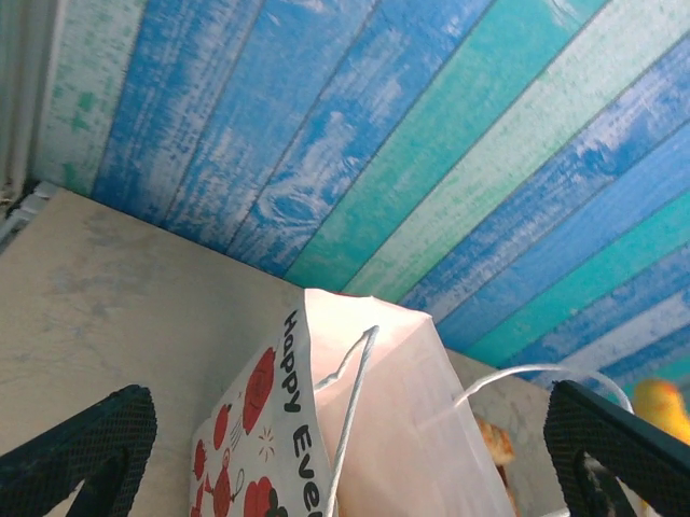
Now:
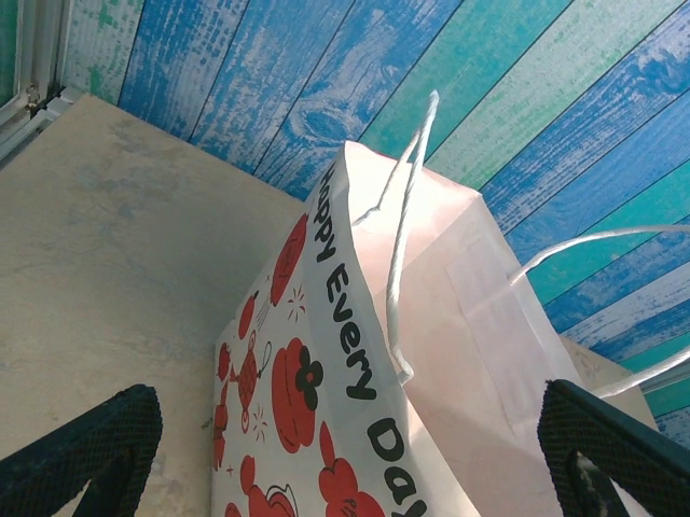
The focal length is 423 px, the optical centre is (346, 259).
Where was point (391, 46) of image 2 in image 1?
[351, 141]
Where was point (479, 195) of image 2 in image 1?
[428, 316]
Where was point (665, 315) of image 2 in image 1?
[626, 360]
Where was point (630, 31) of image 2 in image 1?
[566, 126]
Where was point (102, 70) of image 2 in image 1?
[76, 166]
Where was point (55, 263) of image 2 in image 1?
[30, 375]
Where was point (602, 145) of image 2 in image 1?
[552, 219]
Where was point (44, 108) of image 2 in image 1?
[18, 207]
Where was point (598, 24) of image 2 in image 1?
[538, 121]
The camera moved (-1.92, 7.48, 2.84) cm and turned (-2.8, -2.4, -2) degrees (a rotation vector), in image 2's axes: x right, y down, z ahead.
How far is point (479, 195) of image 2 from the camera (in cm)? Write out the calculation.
In image 1: (428, 316)
Lens distortion: small
With the camera's turn undone = (428, 316) rotated by (2.8, 2.4, 2) degrees = (444, 299)
Parallax in y = 299 - 195 = 104 px
Pixels from centre = 299 - 259 = 40 px
Depth = (focal length · move down - pixels from centre · move ahead) / parallax = (423 · 7.48 - 40 · 2.84) / 104 = (3164.04 - 113.6) / 104 = 3050.44 / 104 = 29.3 cm
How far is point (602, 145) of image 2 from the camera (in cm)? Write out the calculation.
In image 1: (552, 219)
Lens distortion: small
With the camera's turn undone = (552, 219) rotated by (2.8, 2.4, 2) degrees = (577, 205)
Parallax in y = 205 - 145 = 60 px
Pixels from centre = 205 - 259 = -54 px
Depth = (focal length · move down - pixels from centre · move ahead) / parallax = (423 · 7.48 - (-54) · 2.84) / 60 = (3164.04 - (-153.36)) / 60 = 3317.4 / 60 = 55.3 cm
